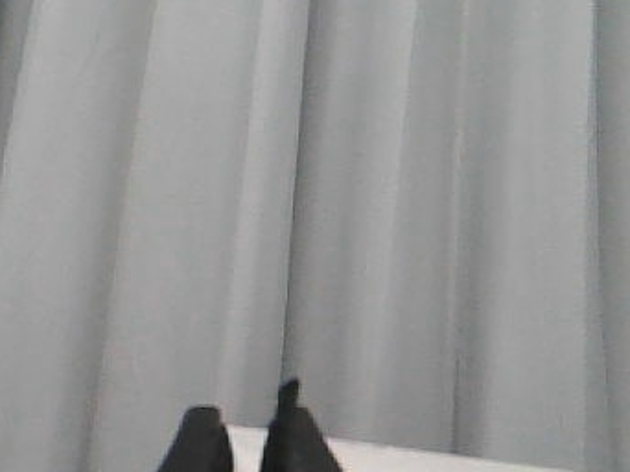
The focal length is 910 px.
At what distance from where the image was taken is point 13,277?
68.7cm

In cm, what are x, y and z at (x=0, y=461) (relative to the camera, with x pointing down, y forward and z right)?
(16.9, 67.3, -23.5)

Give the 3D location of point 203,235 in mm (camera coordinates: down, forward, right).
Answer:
(-1, 729, -90)

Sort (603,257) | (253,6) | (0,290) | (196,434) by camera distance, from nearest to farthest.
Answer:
(196,434) < (0,290) < (253,6) < (603,257)

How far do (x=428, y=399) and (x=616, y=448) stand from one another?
178 millimetres

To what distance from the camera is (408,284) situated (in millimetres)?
746

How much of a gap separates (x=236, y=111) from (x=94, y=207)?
0.455 ft

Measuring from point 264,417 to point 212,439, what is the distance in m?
0.621

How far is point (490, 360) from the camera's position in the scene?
75.8cm

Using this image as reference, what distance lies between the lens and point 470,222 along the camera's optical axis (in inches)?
30.84

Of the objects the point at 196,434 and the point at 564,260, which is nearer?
the point at 196,434

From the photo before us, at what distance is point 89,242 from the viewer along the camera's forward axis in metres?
0.704

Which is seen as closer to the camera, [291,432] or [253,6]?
[291,432]

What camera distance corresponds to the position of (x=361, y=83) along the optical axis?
0.753 metres

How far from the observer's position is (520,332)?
75.3 cm

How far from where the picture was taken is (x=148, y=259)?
724 millimetres

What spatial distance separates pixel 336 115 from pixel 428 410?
25.4 cm

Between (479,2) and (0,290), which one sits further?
(479,2)

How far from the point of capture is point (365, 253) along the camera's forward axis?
73.2cm

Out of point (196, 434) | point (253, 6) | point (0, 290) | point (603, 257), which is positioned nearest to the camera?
point (196, 434)

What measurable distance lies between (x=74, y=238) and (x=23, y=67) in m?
0.142

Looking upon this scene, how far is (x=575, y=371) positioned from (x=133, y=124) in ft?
1.333

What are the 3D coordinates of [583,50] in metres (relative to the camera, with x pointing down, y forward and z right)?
(-0.151, 0.755, 0.217)
